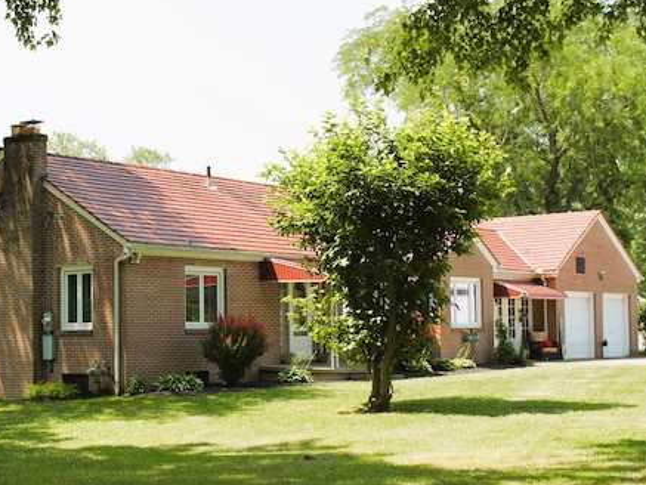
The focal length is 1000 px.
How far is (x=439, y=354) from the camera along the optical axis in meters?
28.4

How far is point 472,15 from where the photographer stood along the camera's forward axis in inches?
475

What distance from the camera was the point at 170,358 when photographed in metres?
22.4

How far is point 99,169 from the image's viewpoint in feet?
82.6

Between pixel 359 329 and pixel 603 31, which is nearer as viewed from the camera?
pixel 603 31

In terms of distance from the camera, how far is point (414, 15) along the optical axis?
39.4ft

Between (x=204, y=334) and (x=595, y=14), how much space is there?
13.6 metres

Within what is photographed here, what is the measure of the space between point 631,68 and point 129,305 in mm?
28756

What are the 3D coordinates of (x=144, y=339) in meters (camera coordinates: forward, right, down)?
(21.86, -3.94, 2.13)

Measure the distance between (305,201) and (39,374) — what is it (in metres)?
9.89

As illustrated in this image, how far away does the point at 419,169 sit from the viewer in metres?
15.4

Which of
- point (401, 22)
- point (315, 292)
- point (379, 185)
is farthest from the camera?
point (315, 292)

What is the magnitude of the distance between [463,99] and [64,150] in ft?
127

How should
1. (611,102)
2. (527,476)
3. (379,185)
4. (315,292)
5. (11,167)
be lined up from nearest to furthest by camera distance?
(527,476), (379,185), (315,292), (11,167), (611,102)

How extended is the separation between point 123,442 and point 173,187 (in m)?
14.0

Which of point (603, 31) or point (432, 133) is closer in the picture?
point (603, 31)

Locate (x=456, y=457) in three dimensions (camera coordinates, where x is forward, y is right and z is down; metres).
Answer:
(10.30, 1.37, 2.22)

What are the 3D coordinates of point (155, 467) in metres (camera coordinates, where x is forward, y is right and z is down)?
(10.21, -1.72, 2.33)

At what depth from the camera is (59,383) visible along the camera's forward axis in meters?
21.6

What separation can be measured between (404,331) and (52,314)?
32.3 feet

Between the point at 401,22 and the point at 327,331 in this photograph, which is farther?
the point at 327,331

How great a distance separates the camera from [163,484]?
9022 millimetres

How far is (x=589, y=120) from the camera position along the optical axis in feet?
146
